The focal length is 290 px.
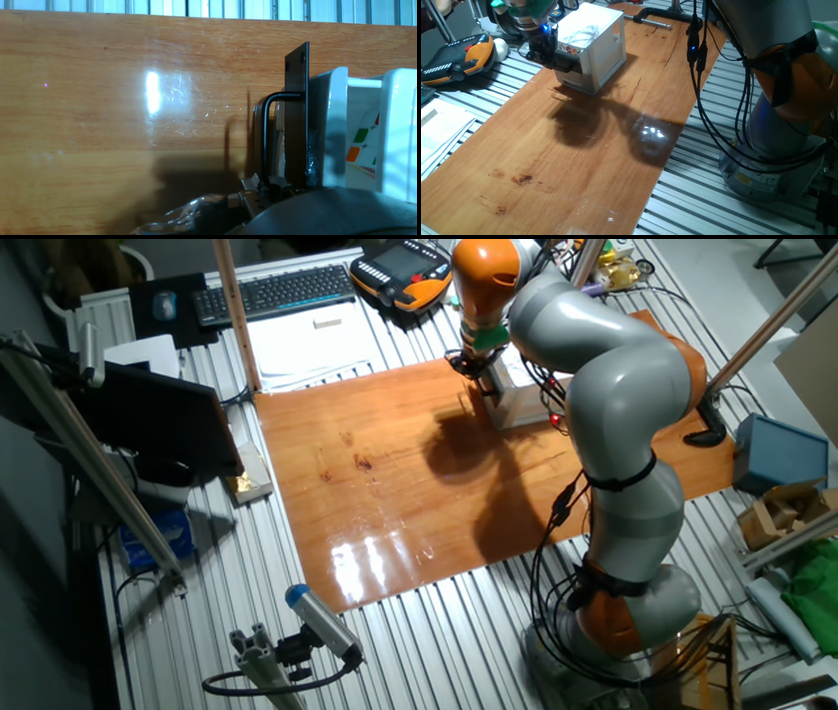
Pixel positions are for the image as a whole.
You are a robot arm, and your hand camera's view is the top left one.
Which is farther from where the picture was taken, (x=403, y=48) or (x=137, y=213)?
(x=403, y=48)

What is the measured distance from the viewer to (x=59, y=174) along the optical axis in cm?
33.9

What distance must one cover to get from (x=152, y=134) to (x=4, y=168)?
0.544 feet

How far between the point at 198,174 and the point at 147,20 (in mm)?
197

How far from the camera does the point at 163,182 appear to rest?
1.171ft

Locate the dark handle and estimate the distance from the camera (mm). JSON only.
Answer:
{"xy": [264, 133], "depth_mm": 167}

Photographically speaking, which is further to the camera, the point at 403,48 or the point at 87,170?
the point at 403,48

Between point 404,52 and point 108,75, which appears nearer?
point 108,75

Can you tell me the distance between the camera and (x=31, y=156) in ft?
1.100

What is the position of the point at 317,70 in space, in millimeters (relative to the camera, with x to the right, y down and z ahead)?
(137, -64, 387)

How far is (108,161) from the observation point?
348 mm

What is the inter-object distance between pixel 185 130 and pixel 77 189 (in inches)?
5.57

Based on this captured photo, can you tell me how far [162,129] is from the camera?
35.8 cm

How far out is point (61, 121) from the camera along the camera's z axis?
34.1 cm

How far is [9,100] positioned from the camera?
333mm

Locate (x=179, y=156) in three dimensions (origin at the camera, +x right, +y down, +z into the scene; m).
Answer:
(-0.041, 0.046, 0.360)

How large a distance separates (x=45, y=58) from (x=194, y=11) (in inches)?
7.20

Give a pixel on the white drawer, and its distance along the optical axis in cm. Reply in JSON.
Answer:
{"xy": [333, 124], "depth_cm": 16.4}

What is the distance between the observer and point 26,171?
1.097 ft
